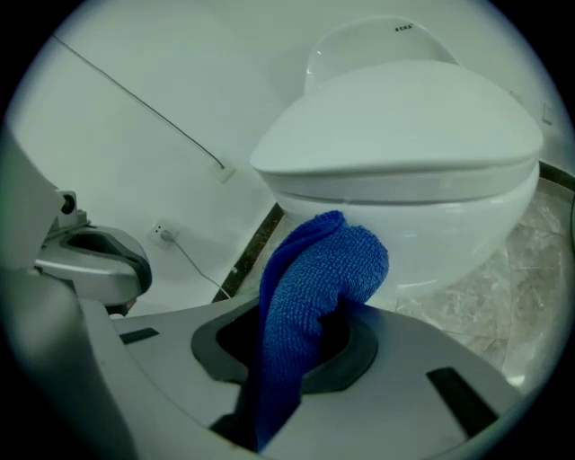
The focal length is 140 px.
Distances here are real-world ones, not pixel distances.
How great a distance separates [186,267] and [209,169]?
15.87 inches

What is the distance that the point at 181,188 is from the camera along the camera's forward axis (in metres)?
0.420

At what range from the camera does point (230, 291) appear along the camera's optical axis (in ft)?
1.915

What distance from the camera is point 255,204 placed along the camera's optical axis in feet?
2.160

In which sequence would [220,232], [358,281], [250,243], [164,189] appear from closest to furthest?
[358,281], [164,189], [220,232], [250,243]

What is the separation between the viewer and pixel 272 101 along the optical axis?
640mm

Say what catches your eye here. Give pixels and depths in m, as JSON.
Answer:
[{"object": "blue microfibre cloth", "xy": [309, 269], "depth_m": 0.068}]

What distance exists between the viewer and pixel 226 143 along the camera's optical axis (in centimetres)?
51.2

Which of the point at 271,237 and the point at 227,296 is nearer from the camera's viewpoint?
the point at 227,296

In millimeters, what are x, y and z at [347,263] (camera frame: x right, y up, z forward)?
(33, -20, 70)

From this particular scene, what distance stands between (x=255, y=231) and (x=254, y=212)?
3.72 inches

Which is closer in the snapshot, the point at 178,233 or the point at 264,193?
the point at 178,233

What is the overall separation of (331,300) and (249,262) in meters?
0.635

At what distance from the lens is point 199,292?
0.492 metres

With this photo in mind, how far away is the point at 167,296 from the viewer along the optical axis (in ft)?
1.301

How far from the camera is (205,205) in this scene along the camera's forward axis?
0.492 metres

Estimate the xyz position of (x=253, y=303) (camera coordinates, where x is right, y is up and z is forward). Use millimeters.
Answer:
(-22, -49, 81)

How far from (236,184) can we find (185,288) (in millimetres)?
497
